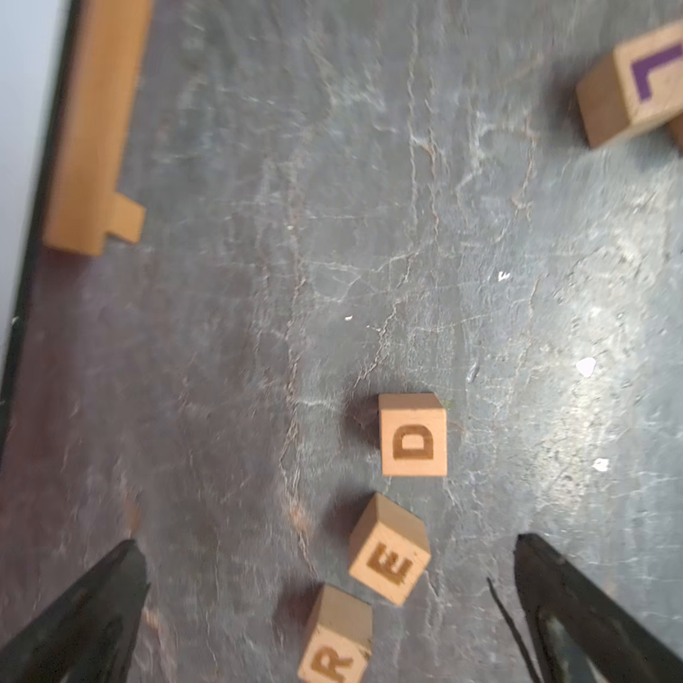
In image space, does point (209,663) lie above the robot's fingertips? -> No.
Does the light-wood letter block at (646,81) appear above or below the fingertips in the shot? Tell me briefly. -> The light-wood letter block at (646,81) appears above the fingertips in the shot.
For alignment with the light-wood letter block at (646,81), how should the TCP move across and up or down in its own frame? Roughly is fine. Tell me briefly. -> The gripper should go 5 in right and 4 in up.
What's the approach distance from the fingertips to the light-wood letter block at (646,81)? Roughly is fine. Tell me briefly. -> About 5 in.
